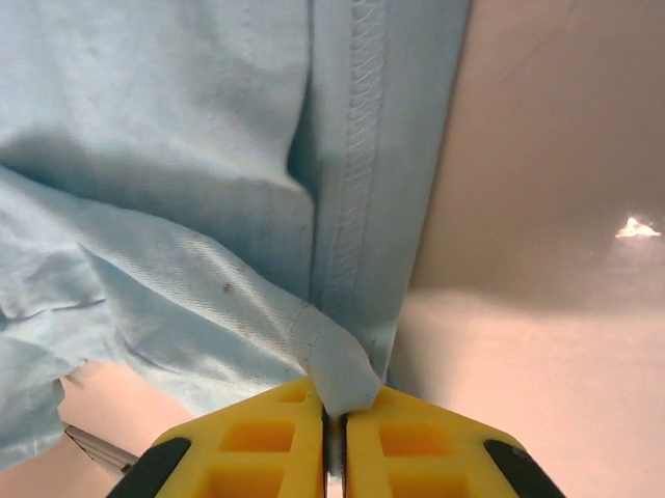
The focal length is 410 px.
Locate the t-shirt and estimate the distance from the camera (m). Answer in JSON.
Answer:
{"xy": [187, 156], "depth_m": 0.113}

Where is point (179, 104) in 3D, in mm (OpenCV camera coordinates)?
(-39, -37, 104)

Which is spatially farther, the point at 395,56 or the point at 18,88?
the point at 18,88

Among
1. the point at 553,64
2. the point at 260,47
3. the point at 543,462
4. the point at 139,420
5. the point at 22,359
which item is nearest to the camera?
the point at 553,64

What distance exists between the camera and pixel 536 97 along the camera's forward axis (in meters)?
0.065

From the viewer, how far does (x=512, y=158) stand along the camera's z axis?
0.240ft

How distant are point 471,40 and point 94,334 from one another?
223 mm

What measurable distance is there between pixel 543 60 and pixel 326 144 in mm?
46

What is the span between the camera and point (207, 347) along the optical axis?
14.1 cm

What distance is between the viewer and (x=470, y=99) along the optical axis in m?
0.073

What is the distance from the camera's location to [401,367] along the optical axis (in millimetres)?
124

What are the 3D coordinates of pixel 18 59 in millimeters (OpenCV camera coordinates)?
(-99, -60, 129)

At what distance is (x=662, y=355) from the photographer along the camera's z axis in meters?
0.079

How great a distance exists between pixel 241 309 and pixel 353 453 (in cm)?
6.0

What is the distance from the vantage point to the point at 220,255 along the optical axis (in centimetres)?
11.2

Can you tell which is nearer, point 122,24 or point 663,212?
point 663,212

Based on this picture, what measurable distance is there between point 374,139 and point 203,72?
0.046m

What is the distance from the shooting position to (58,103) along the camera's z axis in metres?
0.131
